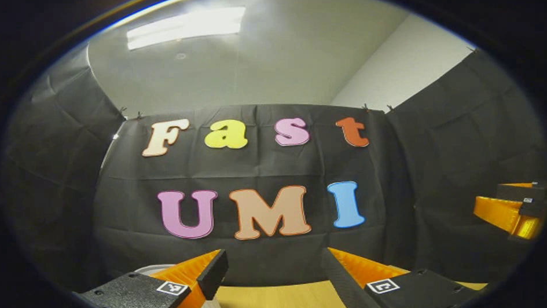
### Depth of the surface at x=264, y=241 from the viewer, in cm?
Looks like 55 cm.

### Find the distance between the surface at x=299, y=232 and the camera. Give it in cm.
The surface at x=299, y=232 sits about 57 cm away.

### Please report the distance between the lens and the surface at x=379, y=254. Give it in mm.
Estimated at 550 mm.

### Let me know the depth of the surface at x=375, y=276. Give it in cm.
Maybe 7 cm.

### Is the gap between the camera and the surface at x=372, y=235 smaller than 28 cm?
Nope.

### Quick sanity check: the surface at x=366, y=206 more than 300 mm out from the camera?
Yep.

